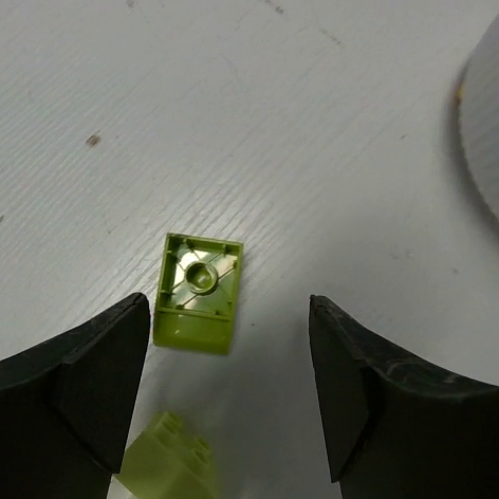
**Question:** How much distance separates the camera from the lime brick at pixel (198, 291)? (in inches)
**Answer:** 6.6 in

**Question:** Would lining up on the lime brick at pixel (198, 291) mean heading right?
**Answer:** no

